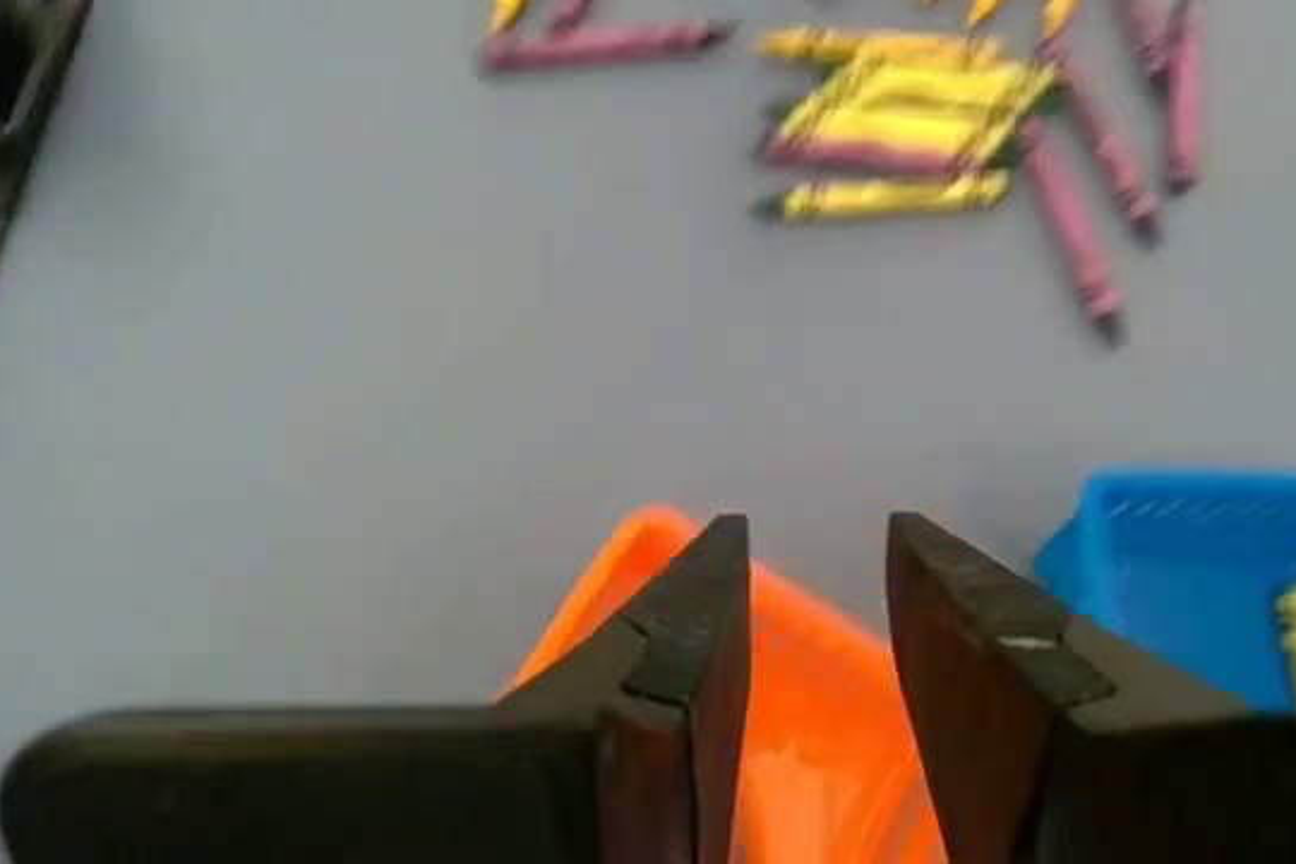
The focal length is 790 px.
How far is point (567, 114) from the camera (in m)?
0.276
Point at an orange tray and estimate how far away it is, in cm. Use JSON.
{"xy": [834, 805], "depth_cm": 22.3}
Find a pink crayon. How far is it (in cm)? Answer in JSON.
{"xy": [1186, 109], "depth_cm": 29.3}
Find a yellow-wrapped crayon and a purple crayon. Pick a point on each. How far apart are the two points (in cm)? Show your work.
Yellow-wrapped crayon: at (850, 200), depth ≈ 26.9 cm
Purple crayon: at (589, 46), depth ≈ 27.7 cm
Difference in the image plane ≈ 10.8 cm
Depth difference = 27.7 - 26.9 = 0.8 cm
Distance = √(difference in the image plane² + depth difference²) = √(10.8² + 0.8²) = 10.8 cm
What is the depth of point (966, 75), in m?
0.288
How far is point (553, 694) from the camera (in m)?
0.061
